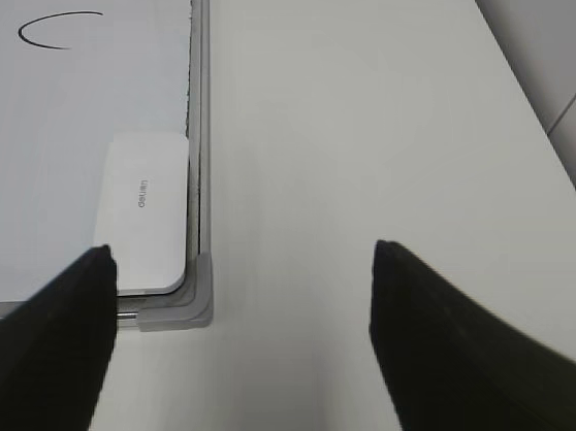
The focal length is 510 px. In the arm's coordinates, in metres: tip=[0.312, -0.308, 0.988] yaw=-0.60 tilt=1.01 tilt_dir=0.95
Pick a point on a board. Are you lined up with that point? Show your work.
Board: at (39, 151)
Going straight down, the gripper lands at: (222, 417)
Error right in the picture ~ -0.151 m
Error up in the picture ~ 0.202 m
Picture right, in the arm's axes = (cos(yaw), sin(yaw)) = (cos(-0.60), sin(-0.60)) = (0.825, -0.565)
Picture up, in the arm's axes = (-sin(yaw), cos(yaw)) = (0.565, 0.825)
Move = error right * picture right + error up * picture up = -0.151 * (0.825, -0.565) + 0.202 * (0.565, 0.825) = (-0.010, 0.252) m
Goal = tip + move = (0.312, -0.308) + (-0.010, 0.252) = (0.302, -0.056) m
Distance to move = sqrt((-0.010)**2 + 0.252**2) = 0.252 m
Lined up (within 0.02 m)? 0.252 >= 0.02, so no
